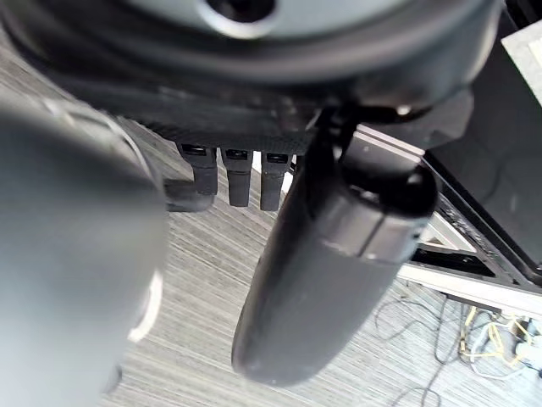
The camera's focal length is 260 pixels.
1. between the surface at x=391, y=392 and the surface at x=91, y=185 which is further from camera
The surface at x=391, y=392
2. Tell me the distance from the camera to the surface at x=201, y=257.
0.628 m
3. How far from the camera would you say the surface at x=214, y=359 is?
0.657 m
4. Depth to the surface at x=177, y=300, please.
0.617 m
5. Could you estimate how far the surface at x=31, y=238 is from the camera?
0.087 m
